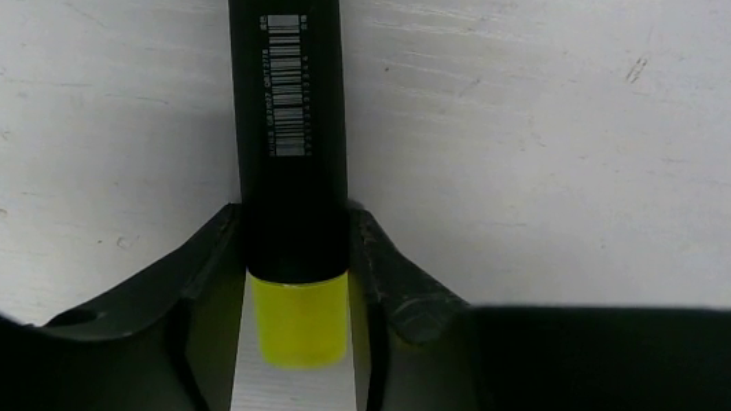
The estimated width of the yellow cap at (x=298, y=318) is 24 millimeters.
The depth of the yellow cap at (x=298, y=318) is 138 millimeters.
